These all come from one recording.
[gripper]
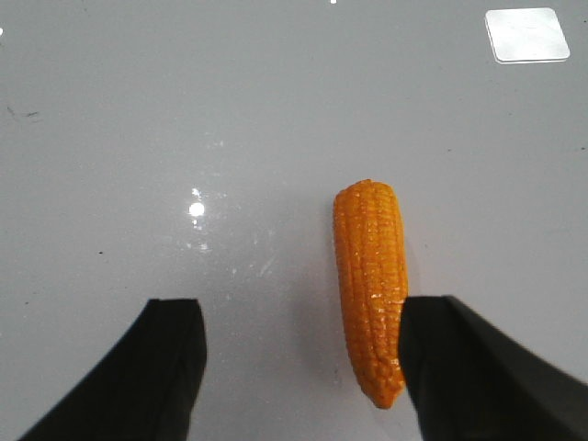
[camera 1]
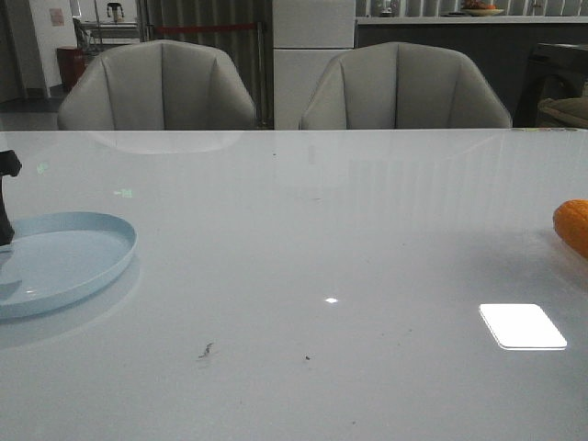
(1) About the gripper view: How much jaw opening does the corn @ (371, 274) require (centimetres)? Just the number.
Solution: 3.9
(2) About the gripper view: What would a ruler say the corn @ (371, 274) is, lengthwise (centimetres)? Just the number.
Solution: 13.5
